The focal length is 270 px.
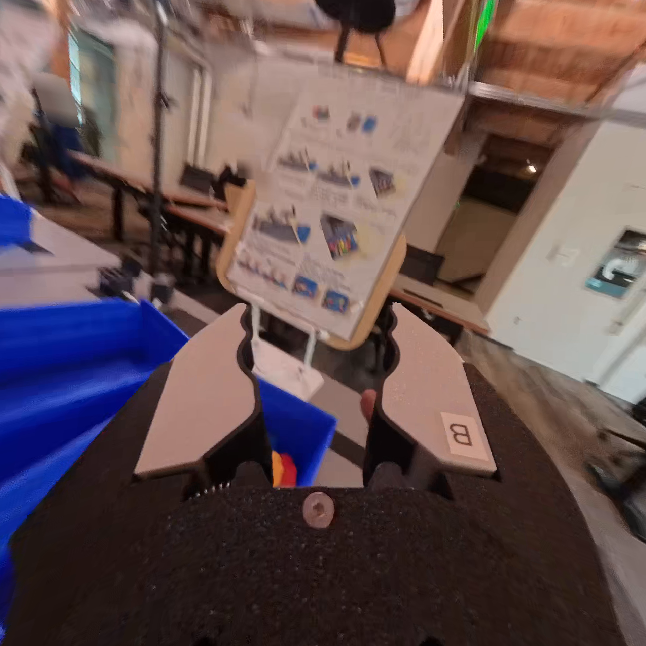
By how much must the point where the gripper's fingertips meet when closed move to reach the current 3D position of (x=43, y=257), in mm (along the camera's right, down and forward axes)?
(-737, -165, 572)

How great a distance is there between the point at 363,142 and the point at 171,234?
3.086 meters

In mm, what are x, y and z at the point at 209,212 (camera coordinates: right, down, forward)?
(-1005, -975, 2391)

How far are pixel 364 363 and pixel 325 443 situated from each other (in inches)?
78.16

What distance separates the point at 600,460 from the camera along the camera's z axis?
2096mm

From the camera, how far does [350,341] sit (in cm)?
47.9

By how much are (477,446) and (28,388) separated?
556mm

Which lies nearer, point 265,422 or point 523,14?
point 265,422

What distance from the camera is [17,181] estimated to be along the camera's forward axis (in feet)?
11.003

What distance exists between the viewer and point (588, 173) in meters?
3.305

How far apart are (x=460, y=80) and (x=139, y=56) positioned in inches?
212.86

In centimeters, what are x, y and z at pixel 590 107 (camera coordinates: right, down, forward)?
(298.0, -240.3, 301.8)

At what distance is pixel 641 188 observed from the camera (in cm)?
315.8

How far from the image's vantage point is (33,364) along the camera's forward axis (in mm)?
410

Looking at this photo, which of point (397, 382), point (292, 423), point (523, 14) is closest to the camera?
point (397, 382)

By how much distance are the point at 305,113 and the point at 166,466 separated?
60.7 centimetres

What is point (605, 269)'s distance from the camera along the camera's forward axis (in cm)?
346.4

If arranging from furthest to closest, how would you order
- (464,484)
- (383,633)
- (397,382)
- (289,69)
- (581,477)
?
(289,69) → (581,477) → (397,382) → (464,484) → (383,633)

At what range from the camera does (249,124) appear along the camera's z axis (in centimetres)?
483.3

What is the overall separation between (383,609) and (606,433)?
3.588 metres

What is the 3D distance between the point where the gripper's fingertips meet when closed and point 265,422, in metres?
0.323

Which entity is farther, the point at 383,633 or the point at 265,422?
the point at 265,422

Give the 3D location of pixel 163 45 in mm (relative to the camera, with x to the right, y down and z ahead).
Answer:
(-383, -667, 652)

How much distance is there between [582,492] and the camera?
5.556ft

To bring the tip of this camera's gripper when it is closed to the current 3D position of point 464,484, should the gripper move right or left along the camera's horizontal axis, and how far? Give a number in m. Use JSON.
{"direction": "right", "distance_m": 0.032}

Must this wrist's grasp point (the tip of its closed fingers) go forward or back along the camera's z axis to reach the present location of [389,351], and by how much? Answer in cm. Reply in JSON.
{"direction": "back", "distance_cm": 4.3}

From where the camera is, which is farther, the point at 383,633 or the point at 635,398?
the point at 635,398
